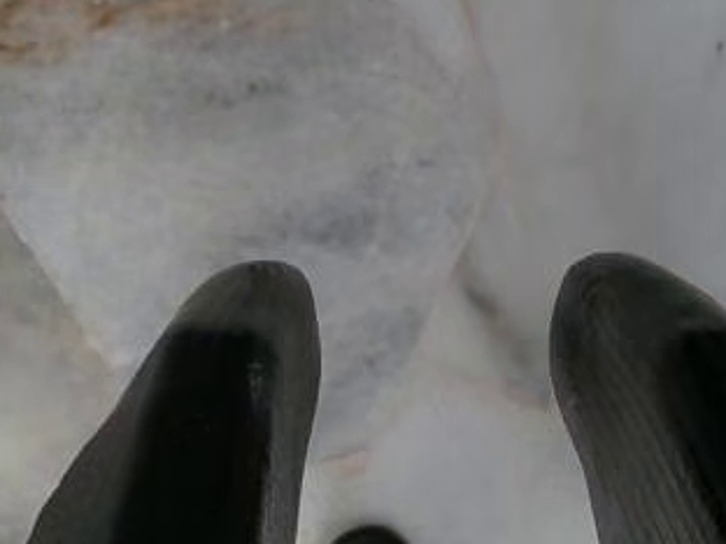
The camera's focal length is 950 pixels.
Query: So how far away from us is point (450, 440) in this picture in cm?
Result: The depth of point (450, 440) is 67.7 cm.
Query: Compute the depth of point (75, 124) in camera coordinates. I need it in cm.
Result: Point (75, 124) has a depth from the camera of 69.1 cm.
Query: How far into the scene is point (278, 84), counting from the camera in cm?
Result: The range from the camera to point (278, 84) is 69.8 cm.
Query: Quick one: depth of point (361, 133) in cm?
Result: Point (361, 133) has a depth from the camera of 69.6 cm.
Query: Any idea how far point (75, 124) is from point (261, 249) in cm?
Result: The 3D distance between point (75, 124) and point (261, 249) comes to 16.6 cm.
Query: Distance of point (261, 249) from the lens in cm?
Result: The depth of point (261, 249) is 68.4 cm.
Query: Which one's further back, point (713, 124) or point (559, 342)?
Result: Checking point (713, 124) against point (559, 342), the farther from the camera turns out to be point (713, 124).
Query: What's the spatial distance between point (713, 124) and point (559, 342) in cm?
Result: The vector from point (713, 124) to point (559, 342) has a length of 64.8 cm.
